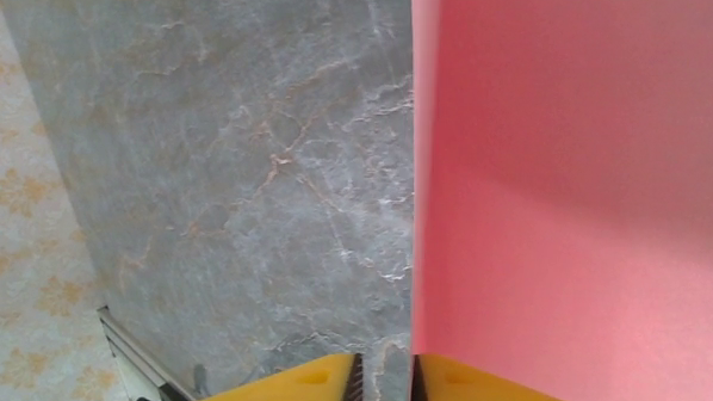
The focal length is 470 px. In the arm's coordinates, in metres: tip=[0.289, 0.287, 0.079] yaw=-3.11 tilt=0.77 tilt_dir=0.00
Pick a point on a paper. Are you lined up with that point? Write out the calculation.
Paper: pixel (584, 154)
Going straight down, the gripper lands at: (536, 256)
Offset right in the picture ≈ 0.007 m
Offset up in the picture ≈ 0.032 m
Picture right, in the arm's axes = (cos(yaw), sin(yaw)) = (cos(-3.11), sin(-3.11)) = (-1.000, -0.032)
Picture up, in the arm's axes = (-sin(yaw), cos(yaw)) = (0.032, -1.000)
Move = offset right * picture right + offset up * picture up = 0.007 * (-1.000, -0.032) + 0.032 * (0.032, -1.000) = (-0.006, -0.032) m
Goal = tip + move = (0.289, 0.287) + (-0.006, -0.032) = (0.283, 0.255) m
Length of the move = sqrt((-0.006)^2 + (-0.032)^2) = 0.033 m
Lined up (within 0.02 m)? 0.033 >= 0.02, so no
